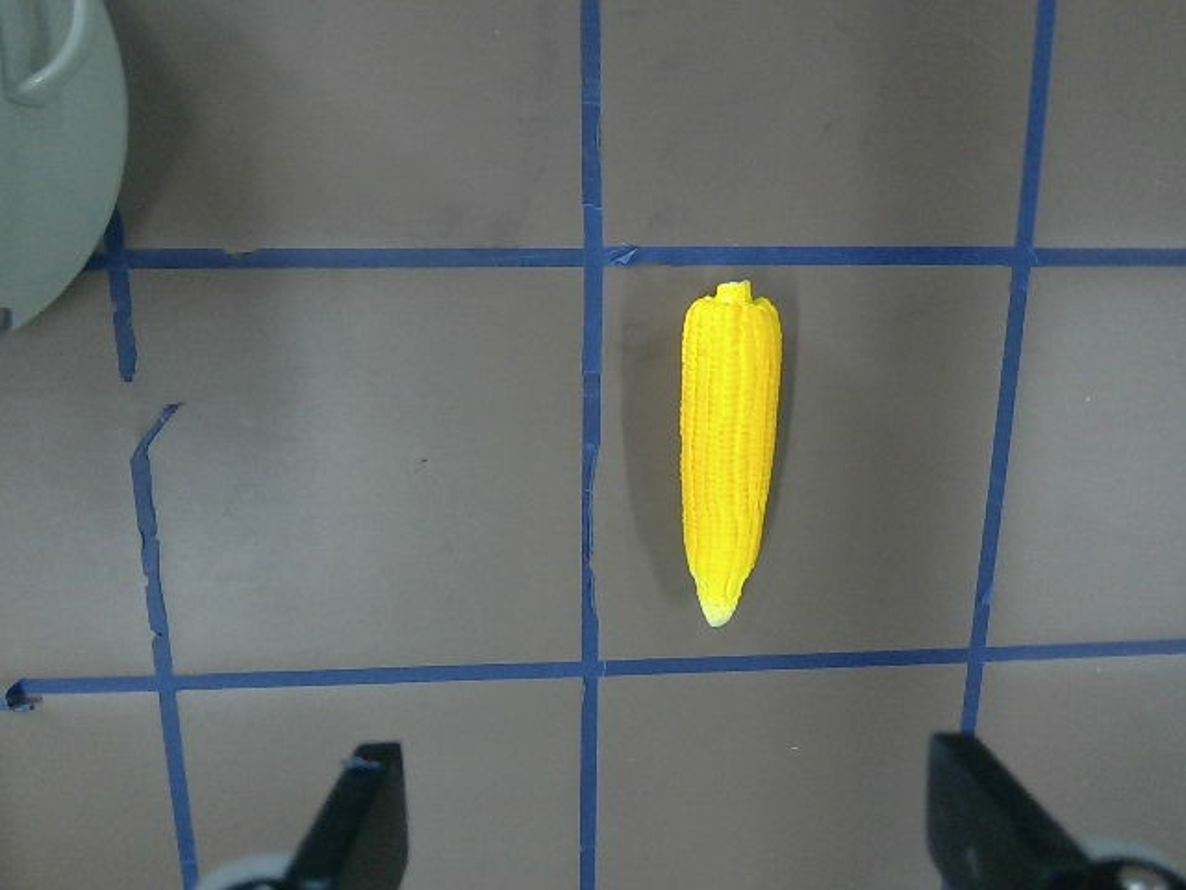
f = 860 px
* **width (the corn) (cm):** 4.7
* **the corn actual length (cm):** 18.5
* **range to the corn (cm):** 42.4
